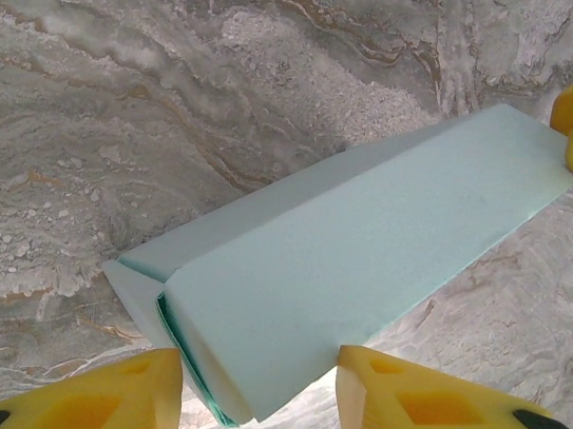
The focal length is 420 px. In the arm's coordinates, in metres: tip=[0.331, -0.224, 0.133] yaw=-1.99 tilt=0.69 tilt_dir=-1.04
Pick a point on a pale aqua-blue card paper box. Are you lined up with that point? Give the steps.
Pale aqua-blue card paper box: at (293, 273)
Spot straight below the gripper: (251, 369)
Error right in the image ≈ 0.016 m
Error up in the image ≈ 0.021 m
Image right, in the arm's axes = (cos(yaw), sin(yaw)) = (cos(-1.99), sin(-1.99)) = (-0.407, -0.913)
Image up, in the arm's axes = (-sin(yaw), cos(yaw)) = (0.913, -0.407)
Move = error right × image right + error up × image up = 0.016 × (-0.407, -0.913) + 0.021 × (0.913, -0.407) = (0.013, -0.023) m
Target = tip + move = (0.331, -0.224) + (0.013, -0.023) = (0.344, -0.247) m
Length of the move = √(0.013² + (-0.023)²) = 0.026 m
Lined up (within 0.02 m)? 0.026 ≥ 0.02, so no
